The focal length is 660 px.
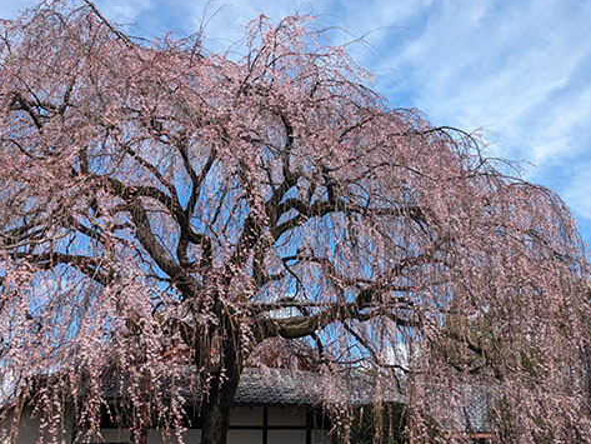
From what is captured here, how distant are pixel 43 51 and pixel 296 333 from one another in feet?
14.8

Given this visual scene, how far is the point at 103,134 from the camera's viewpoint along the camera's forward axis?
6883mm

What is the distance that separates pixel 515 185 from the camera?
27.2 ft

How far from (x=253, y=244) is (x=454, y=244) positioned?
7.59ft

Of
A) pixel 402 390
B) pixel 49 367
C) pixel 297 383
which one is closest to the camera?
pixel 49 367

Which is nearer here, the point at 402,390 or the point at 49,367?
the point at 49,367

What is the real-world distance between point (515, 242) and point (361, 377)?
3.28 meters

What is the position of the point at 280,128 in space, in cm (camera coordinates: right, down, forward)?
(-17, -113, 809)

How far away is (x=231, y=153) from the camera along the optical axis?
7036 millimetres

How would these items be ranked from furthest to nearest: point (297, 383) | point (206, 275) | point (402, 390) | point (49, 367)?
point (297, 383) → point (402, 390) → point (206, 275) → point (49, 367)

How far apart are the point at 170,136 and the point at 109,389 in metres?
6.68

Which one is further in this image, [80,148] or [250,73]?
[250,73]

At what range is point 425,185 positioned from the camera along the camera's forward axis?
294 inches

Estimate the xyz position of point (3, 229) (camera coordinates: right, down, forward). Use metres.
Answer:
(-2.80, 0.08, 6.53)

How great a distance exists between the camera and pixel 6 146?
7.07 meters

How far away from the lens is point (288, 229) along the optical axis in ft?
27.3

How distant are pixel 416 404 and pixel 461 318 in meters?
1.21

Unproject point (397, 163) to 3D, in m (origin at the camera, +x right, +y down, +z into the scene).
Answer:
(1.16, -0.66, 7.41)

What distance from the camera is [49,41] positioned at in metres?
7.45

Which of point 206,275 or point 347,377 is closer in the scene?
point 206,275

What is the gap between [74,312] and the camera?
19.9 feet

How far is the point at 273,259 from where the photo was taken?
23.8ft

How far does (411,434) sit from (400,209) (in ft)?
8.43
